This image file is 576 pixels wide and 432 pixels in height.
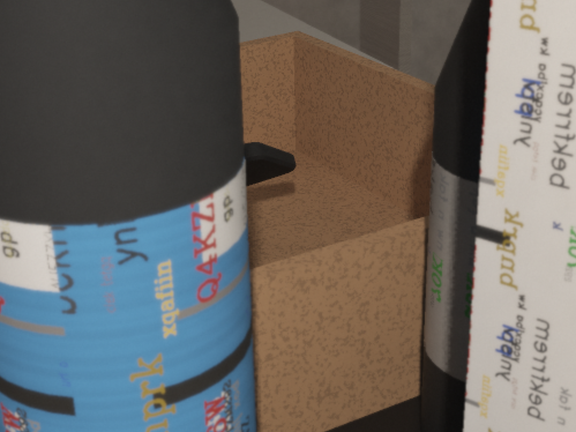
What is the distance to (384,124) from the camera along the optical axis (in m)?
0.594

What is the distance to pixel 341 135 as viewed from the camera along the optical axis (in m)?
0.635

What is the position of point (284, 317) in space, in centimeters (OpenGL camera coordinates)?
(-0.1, -3.6, -39.0)

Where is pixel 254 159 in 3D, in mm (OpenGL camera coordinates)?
(-15, 24, -475)

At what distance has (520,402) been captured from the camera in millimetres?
280

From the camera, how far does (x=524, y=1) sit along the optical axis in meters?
0.242

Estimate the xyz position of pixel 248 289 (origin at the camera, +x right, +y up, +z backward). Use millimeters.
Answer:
(-11, -20, -292)

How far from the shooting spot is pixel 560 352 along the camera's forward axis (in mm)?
267

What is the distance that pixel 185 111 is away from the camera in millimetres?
246

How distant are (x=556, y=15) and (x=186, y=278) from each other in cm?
10.3

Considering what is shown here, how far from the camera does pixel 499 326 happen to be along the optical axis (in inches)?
10.88

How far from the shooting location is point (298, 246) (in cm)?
56.2

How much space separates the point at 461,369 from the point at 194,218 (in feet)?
0.515

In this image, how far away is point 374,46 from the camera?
2.692 metres
